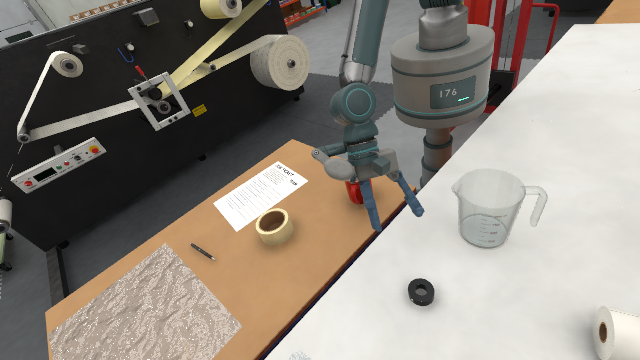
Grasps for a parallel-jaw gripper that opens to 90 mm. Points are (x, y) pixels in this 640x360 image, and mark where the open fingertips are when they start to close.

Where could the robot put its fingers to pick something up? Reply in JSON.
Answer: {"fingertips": [[402, 292], [440, 295]]}

